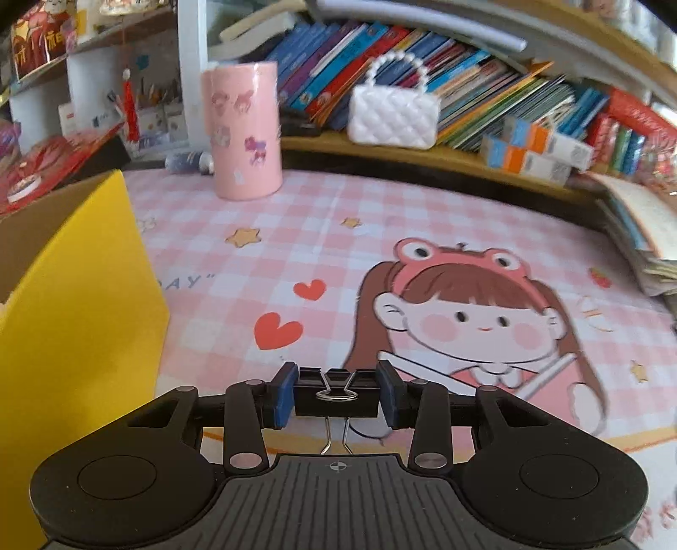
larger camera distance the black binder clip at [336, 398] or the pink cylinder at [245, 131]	pink cylinder
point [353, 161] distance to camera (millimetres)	439
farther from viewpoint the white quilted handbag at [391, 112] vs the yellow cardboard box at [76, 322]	white quilted handbag
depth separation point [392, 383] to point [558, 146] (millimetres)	246
